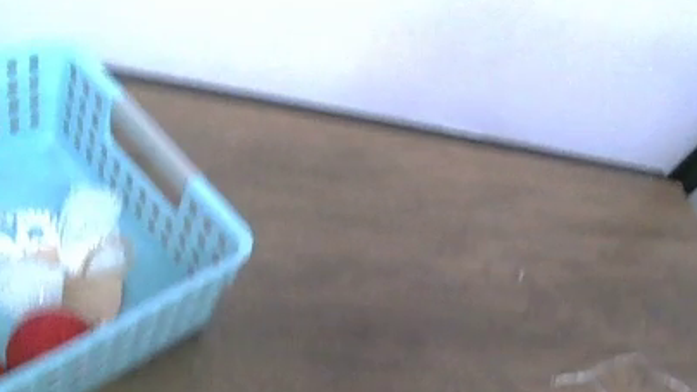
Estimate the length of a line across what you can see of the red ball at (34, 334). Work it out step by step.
Real size ≈ 3.9 cm
Edge pixels: (8, 348), (76, 314)
Size in pixels = sqrt((76 - 8)^2 + (348 - 314)^2) = 76 px
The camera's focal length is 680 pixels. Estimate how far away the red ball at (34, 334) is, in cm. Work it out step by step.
Distance = focal length * real size / size in pixels = 680 * 3.9 / 76 = 34.9 cm
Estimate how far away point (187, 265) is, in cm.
45.0
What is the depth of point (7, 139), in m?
0.472
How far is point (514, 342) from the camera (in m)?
0.563
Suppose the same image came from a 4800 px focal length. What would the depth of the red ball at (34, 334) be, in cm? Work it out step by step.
Distance = focal length * real size / size in pixels = 4800 * 3.9 / 76 = 246.3 cm
